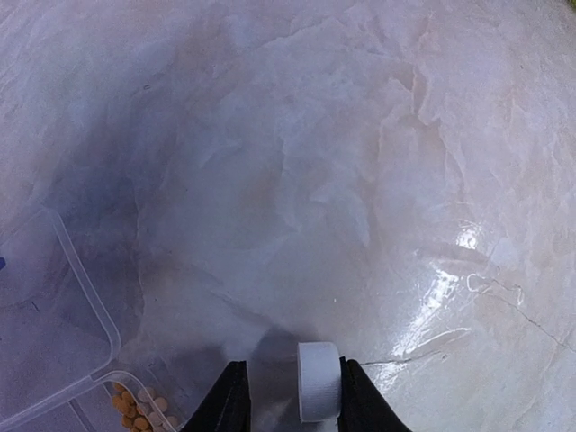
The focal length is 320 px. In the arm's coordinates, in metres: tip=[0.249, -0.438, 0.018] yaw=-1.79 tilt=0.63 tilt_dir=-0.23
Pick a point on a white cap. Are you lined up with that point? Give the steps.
White cap: at (319, 359)
Spot straight below the gripper: (292, 373)
Gap right in the picture ≈ 0.009 m
Gap up in the picture ≈ 0.007 m
Picture right, in the arm's axes = (cos(yaw), sin(yaw)) = (cos(-1.79), sin(-1.79)) = (-0.217, -0.976)
Picture up, in the arm's axes = (-sin(yaw), cos(yaw)) = (0.976, -0.217)
Move = gap right × picture right + gap up × picture up = 0.009 × (-0.217, -0.976) + 0.007 × (0.976, -0.217) = (0.005, -0.010) m
Goal = tip + move = (0.249, -0.438) + (0.005, -0.010) = (0.254, -0.448) m
Distance to move = √(0.005² + (-0.010)²) = 0.011 m
Lined up (within 0.02 m)? 0.011 < 0.02, so yes
